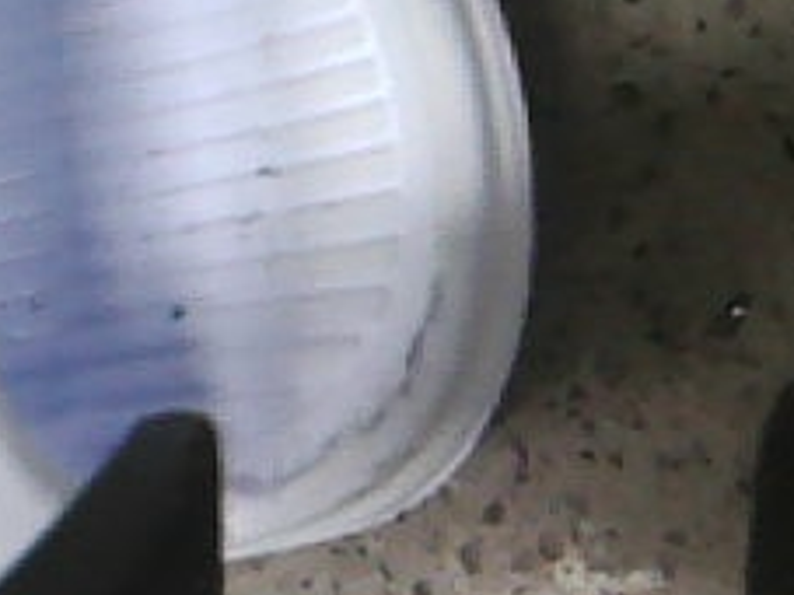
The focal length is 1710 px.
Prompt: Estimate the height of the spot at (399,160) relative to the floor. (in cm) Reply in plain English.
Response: Its height is 2.6 centimeters.

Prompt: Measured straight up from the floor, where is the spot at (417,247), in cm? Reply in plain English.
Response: Its height is 2.8 centimeters.

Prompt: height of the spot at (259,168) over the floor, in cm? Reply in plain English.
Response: Its height is 1.8 centimeters.

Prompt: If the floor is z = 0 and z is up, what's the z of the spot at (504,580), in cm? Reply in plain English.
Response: Its height is 0.0 centimeters.

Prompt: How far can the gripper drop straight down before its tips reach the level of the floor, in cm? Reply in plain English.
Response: I'd estimate 6.0 centimeters.

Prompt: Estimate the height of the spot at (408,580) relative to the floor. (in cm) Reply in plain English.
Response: Its height is 0.0 centimeters.

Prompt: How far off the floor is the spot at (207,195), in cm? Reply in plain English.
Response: It's 1.7 centimeters up.

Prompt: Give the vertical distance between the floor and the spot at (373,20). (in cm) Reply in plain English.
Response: Its height is 2.6 centimeters.

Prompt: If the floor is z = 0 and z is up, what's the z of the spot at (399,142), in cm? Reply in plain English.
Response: It's 2.6 centimeters up.

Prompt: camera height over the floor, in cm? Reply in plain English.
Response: The camera is at 17.5 centimeters.

